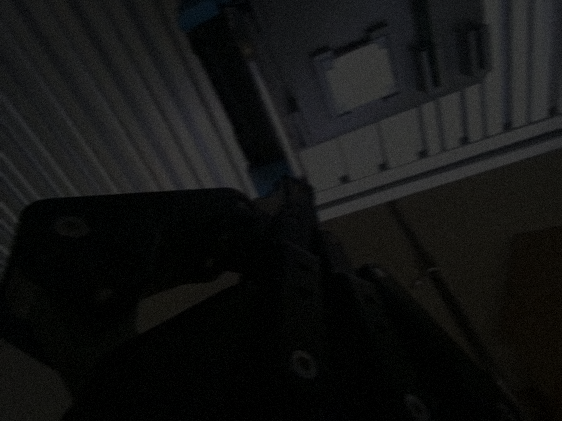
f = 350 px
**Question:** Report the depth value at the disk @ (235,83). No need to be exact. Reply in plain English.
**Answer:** I'd estimate 151 mm.

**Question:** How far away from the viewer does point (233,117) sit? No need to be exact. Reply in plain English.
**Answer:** 159 mm from the camera.

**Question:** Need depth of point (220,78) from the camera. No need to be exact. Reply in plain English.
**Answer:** The depth is 150 mm.

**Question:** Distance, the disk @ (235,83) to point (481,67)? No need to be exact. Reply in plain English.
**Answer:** approx 218 mm

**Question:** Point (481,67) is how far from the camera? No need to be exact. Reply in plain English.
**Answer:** About 267 mm from the camera.

